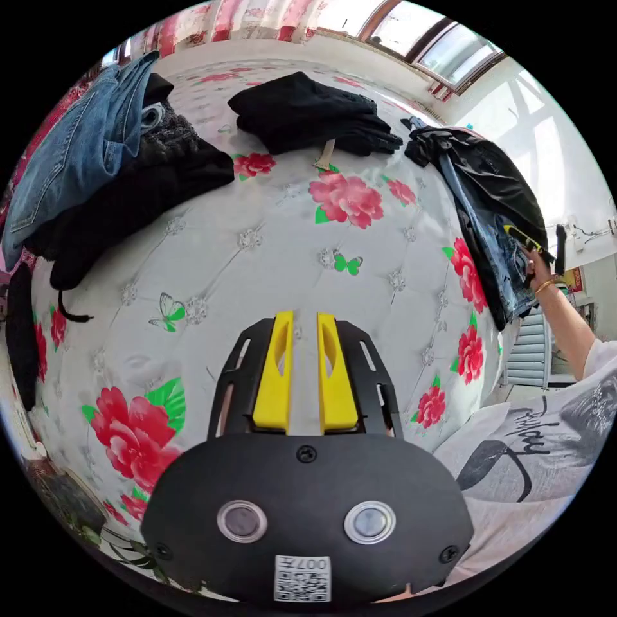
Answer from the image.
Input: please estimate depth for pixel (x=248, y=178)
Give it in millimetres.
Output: approx. 222 millimetres
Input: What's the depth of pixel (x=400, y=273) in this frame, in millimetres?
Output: approx. 255 millimetres
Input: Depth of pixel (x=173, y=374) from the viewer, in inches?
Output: approx. 6.3 inches
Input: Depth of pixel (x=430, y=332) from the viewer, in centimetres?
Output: approx. 25.3 centimetres
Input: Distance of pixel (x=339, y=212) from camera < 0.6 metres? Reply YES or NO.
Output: YES
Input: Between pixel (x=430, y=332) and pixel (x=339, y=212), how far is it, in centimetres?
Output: approx. 23.8 centimetres
